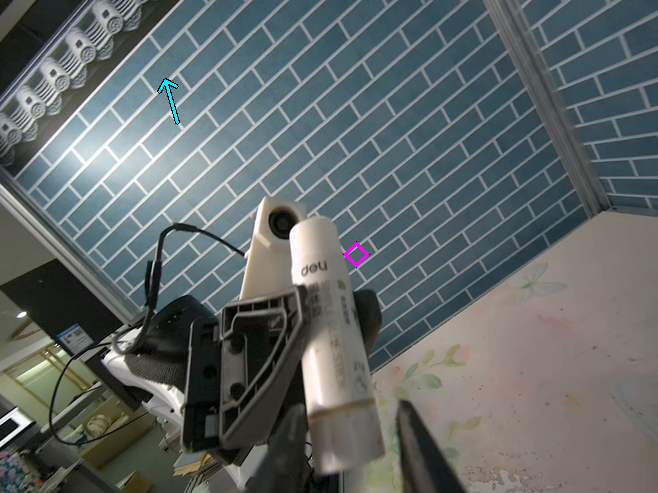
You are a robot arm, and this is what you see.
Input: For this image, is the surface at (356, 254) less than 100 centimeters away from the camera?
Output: yes
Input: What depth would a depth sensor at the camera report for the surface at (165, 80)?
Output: 60.8 centimeters
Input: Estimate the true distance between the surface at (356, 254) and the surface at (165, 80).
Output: 52.5 centimeters
